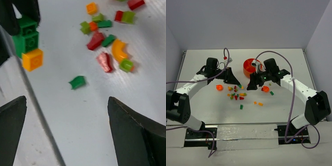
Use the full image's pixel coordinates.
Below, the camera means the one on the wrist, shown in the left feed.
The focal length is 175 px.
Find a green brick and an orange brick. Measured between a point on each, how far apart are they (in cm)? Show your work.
Green brick: at (27, 37), depth ≈ 13.9 cm
Orange brick: at (33, 59), depth ≈ 14.9 cm
Difference across the image ≈ 1.7 cm
Depth difference = 14.9 − 13.9 = 1.0 cm
Straight-line distance = √(difference across the image² + depth difference²) = √(1.7² + 1.0²) = 2.0 cm
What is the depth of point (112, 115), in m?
0.135
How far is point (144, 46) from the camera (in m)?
0.272
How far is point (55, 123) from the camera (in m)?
0.371
